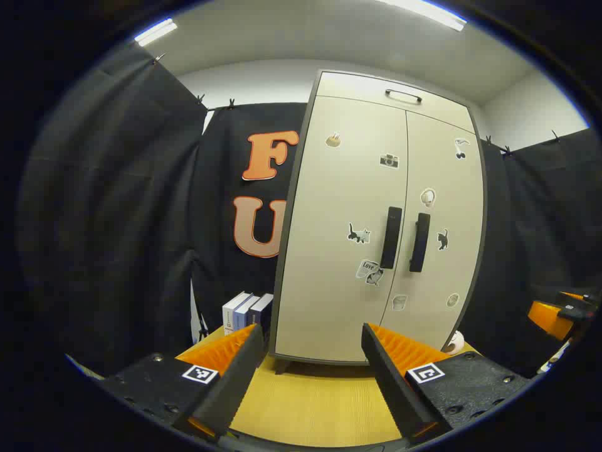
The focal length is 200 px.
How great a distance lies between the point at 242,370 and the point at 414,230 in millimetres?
448

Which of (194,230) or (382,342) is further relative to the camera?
(194,230)

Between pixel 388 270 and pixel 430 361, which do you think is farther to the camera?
pixel 388 270

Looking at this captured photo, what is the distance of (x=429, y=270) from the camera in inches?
15.75

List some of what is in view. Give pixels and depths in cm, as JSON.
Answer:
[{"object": "shoe cabinet", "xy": [340, 251], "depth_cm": 43.1}]

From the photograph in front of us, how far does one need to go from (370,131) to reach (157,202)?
2.934ft

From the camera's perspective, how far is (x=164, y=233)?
815 millimetres

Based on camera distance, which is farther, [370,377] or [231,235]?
[231,235]

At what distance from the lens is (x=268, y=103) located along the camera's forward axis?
1008 mm

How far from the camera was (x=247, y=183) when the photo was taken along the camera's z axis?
0.99 metres

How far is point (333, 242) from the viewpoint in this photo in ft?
1.42

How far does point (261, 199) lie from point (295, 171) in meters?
0.57

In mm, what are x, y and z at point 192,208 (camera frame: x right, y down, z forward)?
(-601, -110, 995)

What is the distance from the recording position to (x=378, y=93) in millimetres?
429

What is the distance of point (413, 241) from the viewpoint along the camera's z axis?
408 millimetres

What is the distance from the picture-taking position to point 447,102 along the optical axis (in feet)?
1.30

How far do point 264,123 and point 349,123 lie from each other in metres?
0.75

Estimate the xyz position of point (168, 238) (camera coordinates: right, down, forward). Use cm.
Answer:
(-66.3, 6.9, 84.7)
